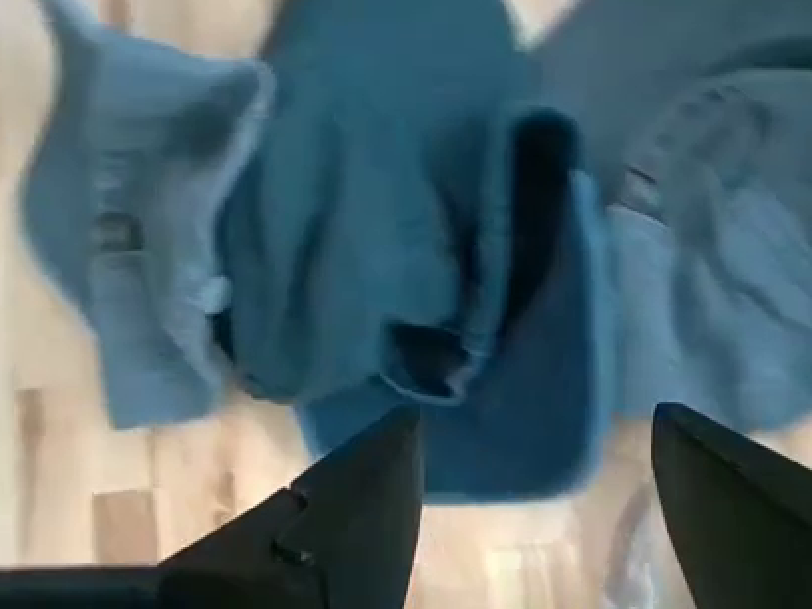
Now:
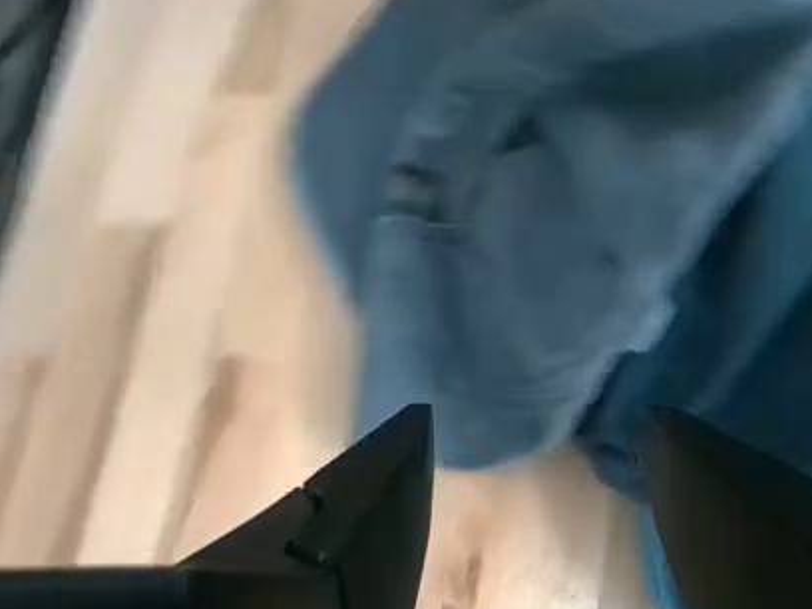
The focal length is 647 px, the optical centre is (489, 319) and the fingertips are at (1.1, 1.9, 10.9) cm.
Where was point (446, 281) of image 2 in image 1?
[145, 291]
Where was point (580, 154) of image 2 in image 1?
[161, 191]
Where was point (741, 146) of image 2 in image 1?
[224, 169]
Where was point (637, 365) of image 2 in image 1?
[240, 318]
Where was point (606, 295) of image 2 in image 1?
[175, 285]
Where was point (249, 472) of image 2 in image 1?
[67, 467]
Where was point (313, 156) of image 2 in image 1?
[40, 223]
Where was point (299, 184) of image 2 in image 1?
[39, 246]
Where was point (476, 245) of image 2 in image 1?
[147, 263]
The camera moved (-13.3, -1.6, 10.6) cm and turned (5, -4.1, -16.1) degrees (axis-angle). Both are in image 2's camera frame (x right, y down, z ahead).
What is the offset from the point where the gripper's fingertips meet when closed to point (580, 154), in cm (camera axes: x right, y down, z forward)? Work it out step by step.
Same point in image 1: (161, 191)
Lens distortion: small
Without the rotation = (161, 191) rotated by (-5, 4.1, 16.1) degrees = (260, 176)
Parallax in x = 260 - 580 = -320 px
Pixels from centre = 260 - 489 = -229 px
Depth = (focal length * move right - pixels from centre * move ahead) / parallax = (647 * (-13.3) - (-229) * 10.6) / (-320) = (-8605.1 - (-2427.4)) / (-320) = -6177.7 / (-320) = 19.3 cm
Right of the camera = (x - centre x) * depth / focal length = (580 - 489) * 19.3 / 647 = 2.7 cm
Down from the camera = (y - centre y) * depth / focal length = (154 - 319) * 19.3 / 647 = -4.9 cm
From the fingertips = (right, down, depth) - fingertips = (2.7, -4.9, 19.3) - (1.1, 1.9, 10.9) = (1.6, -6.8, 8.4) cm
Between the fingers? no
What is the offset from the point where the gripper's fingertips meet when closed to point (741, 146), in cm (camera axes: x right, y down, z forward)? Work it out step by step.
Same point in image 1: (224, 169)
Lens distortion: small
Without the rotation = (224, 169) rotated by (-5, 4.1, 16.1) degrees = (322, 172)
Parallax in x = 322 - 741 = -419 px
Pixels from centre = 322 - 489 = -167 px
Depth = (focal length * move right - pixels from centre * move ahead) / parallax = (647 * (-13.3) - (-167) * 10.6) / (-419) = (-8605.1 - (-1770.2)) / (-419) = -6834.9 / (-419) = 16.3 cm
Right of the camera = (x - centre x) * depth / focal length = (741 - 489) * 16.3 / 647 = 6.3 cm
Down from the camera = (y - centre y) * depth / focal length = (146 - 319) * 16.3 / 647 = -4.4 cm
From the fingertips = (right, down, depth) - fingertips = (6.3, -4.4, 16.3) - (1.1, 1.9, 10.9) = (5.2, -6.3, 5.4) cm
Between the fingers? no
